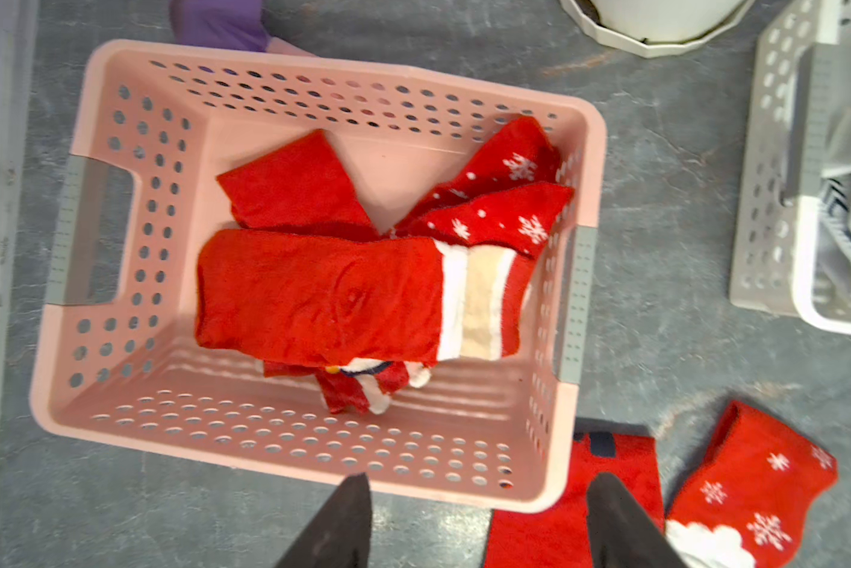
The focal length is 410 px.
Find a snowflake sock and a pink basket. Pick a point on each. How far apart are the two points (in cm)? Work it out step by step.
Snowflake sock: at (736, 517), depth ≈ 28.3 cm
Pink basket: at (182, 110), depth ≈ 28.8 cm
Difference across the image ≈ 47.4 cm
Depth difference = 28.8 - 28.3 = 0.5 cm
Distance = √(difference across the image² + depth difference²) = √(47.4² + 0.5²) = 47.4 cm
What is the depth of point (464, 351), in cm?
27.7
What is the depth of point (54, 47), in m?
0.324
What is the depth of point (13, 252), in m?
0.319
